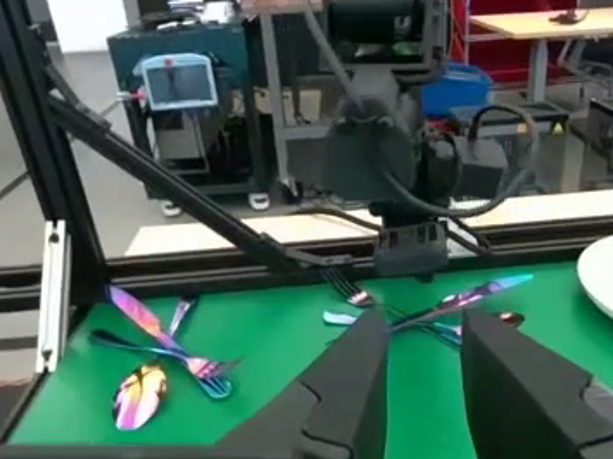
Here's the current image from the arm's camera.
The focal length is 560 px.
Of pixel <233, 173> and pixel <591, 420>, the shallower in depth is pixel <591, 420>.
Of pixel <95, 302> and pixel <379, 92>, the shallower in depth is pixel <379, 92>.
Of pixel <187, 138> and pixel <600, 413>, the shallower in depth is pixel <600, 413>.
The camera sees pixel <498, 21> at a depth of 300 centimeters.
